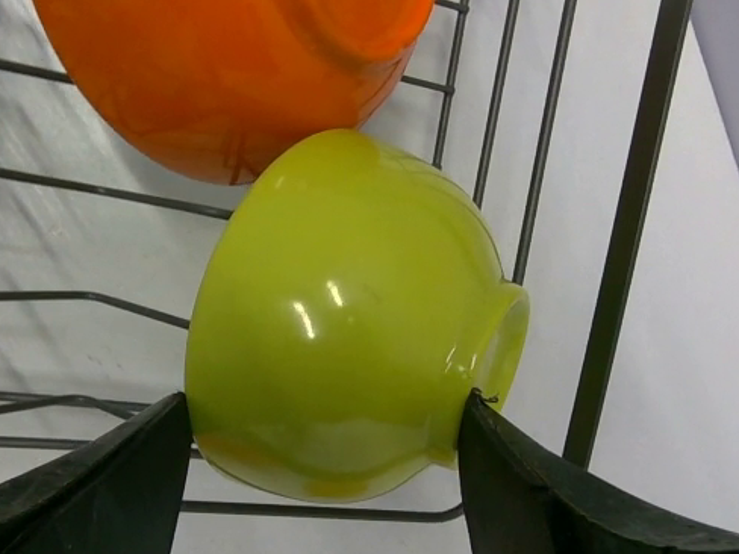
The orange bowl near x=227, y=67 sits 8.4 centimeters from the gripper's fingertips.
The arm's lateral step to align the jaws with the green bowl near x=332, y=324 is 0.3 centimeters right.
